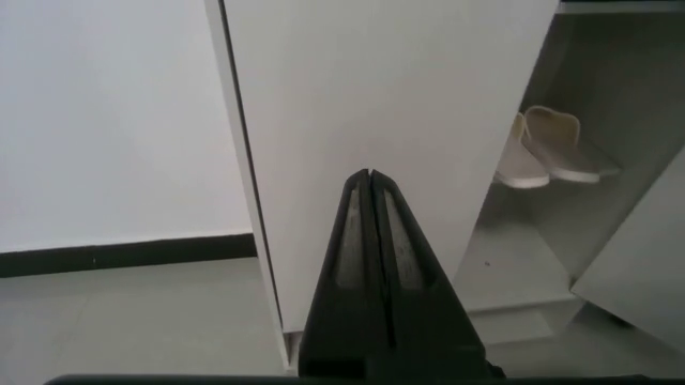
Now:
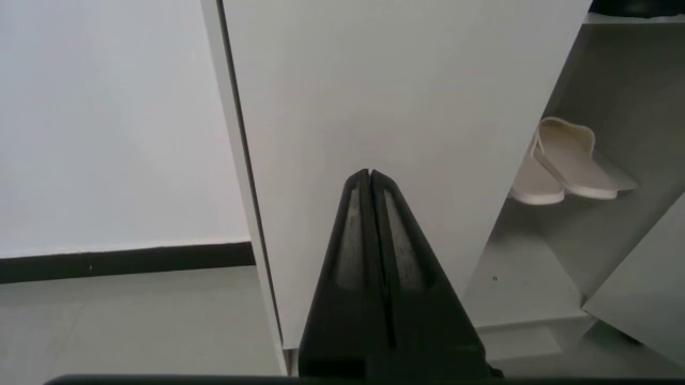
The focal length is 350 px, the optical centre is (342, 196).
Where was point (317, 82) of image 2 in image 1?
[311, 71]
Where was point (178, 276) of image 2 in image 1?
[180, 268]
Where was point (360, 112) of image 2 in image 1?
[351, 99]
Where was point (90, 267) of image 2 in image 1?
[94, 261]
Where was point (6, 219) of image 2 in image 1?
[13, 214]
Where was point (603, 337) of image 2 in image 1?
[592, 319]
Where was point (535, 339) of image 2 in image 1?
[527, 322]
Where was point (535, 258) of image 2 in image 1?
[526, 244]
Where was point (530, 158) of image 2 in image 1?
[517, 146]
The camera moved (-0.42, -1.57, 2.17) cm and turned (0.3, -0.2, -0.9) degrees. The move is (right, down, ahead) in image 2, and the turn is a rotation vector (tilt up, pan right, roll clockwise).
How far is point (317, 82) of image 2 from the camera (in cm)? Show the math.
Same point in image 1: (311, 71)
Lens distortion: small
With the camera's turn undone = (311, 71) rotated by (-0.3, 0.2, 0.9) degrees = (314, 73)
Parallax in y = 73 - 82 = -9 px, too small to triangulate
Estimated depth ≈ 28.1 cm
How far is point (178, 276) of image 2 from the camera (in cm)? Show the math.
Same point in image 1: (180, 268)
Lens distortion: small
With the camera's turn undone = (180, 268) rotated by (-0.3, 0.2, 0.9) degrees = (180, 267)
Parallax in y = 267 - 276 = -9 px, too small to triangulate
Estimated depth ≈ 79.6 cm
